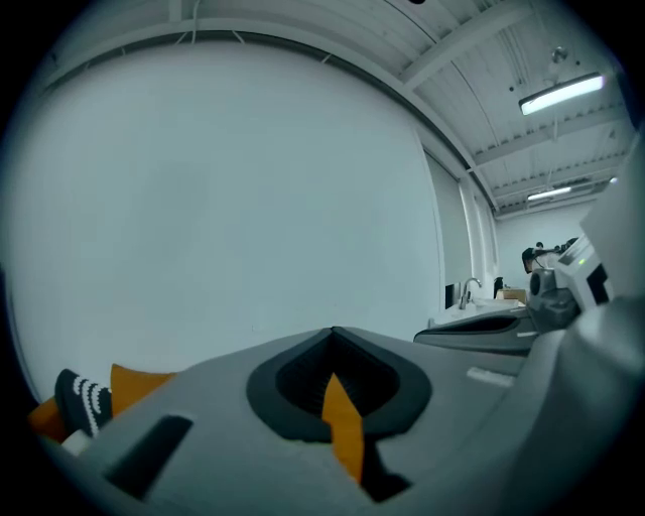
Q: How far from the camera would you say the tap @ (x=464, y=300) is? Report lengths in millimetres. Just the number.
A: 937
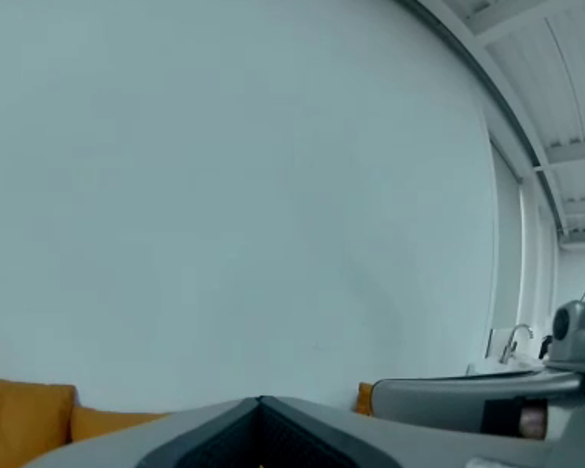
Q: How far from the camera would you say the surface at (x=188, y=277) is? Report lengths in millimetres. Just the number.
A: 415
